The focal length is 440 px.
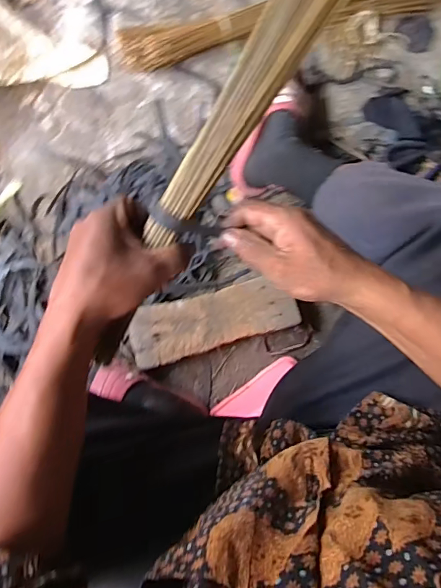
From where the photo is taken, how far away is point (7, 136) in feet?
2.86

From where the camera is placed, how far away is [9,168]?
890 millimetres

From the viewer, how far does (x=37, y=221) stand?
2.777ft

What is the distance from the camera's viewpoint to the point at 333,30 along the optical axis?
89.0 centimetres

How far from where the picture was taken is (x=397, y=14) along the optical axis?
3.044ft

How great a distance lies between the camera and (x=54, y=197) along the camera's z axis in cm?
83.1

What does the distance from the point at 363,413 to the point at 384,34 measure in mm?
811

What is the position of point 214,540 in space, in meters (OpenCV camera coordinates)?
(-0.004, 0.179, 0.321)

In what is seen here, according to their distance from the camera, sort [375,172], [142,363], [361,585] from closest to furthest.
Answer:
1. [361,585]
2. [375,172]
3. [142,363]

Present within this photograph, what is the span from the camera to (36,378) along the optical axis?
34.6 cm

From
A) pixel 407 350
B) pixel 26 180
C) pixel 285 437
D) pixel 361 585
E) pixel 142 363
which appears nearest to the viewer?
pixel 361 585

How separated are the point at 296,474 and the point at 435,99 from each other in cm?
87.0

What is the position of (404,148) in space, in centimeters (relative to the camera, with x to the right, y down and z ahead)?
(36.5, -28.9, 87.8)

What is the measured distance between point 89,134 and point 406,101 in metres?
0.65

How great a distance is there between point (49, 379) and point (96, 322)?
0.06 metres

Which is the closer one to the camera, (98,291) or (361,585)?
(361,585)

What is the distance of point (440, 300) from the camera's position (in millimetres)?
378

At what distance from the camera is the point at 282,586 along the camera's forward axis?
0.26 m

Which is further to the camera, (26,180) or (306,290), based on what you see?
(26,180)

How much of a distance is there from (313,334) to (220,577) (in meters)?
0.60

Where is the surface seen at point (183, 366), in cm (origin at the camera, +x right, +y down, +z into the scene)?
(-6.8, 13.3, 81.6)

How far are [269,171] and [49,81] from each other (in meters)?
0.45

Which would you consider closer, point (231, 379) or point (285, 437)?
point (285, 437)
